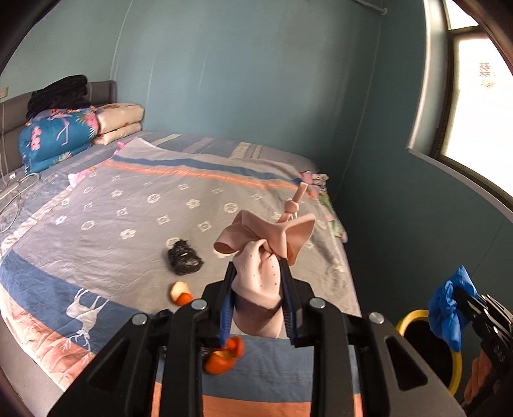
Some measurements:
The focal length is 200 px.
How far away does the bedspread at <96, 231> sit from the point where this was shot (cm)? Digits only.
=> 44.0
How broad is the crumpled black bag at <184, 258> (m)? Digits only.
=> 0.073
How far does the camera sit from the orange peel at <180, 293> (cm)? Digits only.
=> 35.5
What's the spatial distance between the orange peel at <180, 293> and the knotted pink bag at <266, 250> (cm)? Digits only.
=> 31.8
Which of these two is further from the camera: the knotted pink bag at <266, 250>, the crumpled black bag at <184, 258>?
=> crumpled black bag
